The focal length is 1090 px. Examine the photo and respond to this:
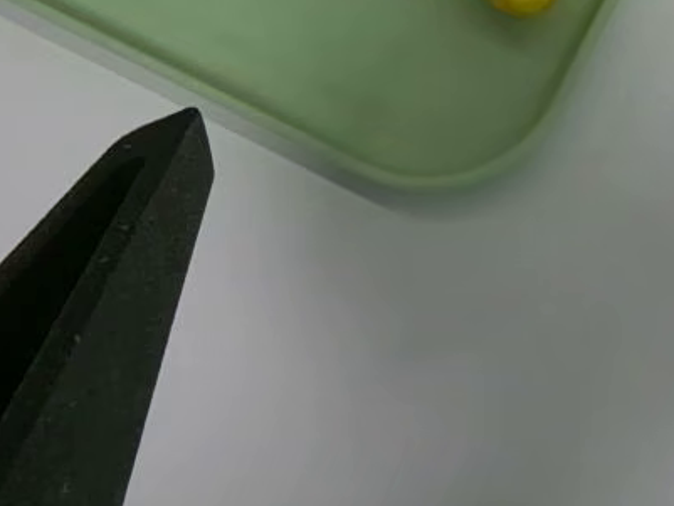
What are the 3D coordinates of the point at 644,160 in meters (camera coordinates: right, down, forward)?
(0.074, -0.022, 0.252)

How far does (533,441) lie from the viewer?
247 millimetres

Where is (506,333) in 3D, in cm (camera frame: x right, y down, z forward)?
(4.0, 1.9, 25.3)

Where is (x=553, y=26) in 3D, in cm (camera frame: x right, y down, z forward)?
(5.3, -5.6, 26.2)

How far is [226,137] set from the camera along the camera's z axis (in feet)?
0.914

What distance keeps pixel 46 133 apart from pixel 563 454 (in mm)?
151

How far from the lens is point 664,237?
9.76 inches

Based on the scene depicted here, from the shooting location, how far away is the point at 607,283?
24.9 centimetres

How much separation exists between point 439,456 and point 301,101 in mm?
92

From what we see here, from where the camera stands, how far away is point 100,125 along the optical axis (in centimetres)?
28.6

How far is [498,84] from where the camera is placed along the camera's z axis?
0.263 metres

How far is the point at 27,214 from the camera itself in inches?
11.28

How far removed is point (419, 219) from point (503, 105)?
3.4 cm

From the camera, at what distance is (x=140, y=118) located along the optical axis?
0.284 meters

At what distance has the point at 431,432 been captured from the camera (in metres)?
0.253
